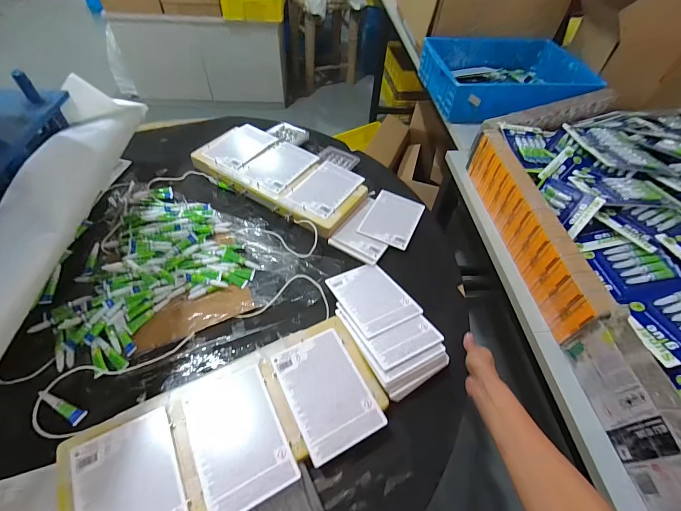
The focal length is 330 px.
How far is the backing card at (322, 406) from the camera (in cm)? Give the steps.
Opposite edges: (297, 343), (350, 448)
Physical span ≈ 17.8 cm
Apparent span = √((350 - 297)² + (448 - 343)²) = 118 px
Depth = focal length · physical span / apparent span = 330 · 17.8 / 118 = 49.8 cm
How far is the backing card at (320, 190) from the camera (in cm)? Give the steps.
Opposite edges: (285, 198), (364, 179)
Physical span ≈ 19.0 cm
Apparent span = √((364 - 285)² + (198 - 179)²) = 81 px
Depth = focal length · physical span / apparent span = 330 · 19.0 / 81 = 77.4 cm
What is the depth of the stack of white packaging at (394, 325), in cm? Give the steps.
Opposite edges: (354, 268), (425, 381)
Physical span ≈ 23.8 cm
Apparent span = √((425 - 354)² + (381 - 268)²) = 133 px
Depth = focal length · physical span / apparent span = 330 · 23.8 / 133 = 59.1 cm
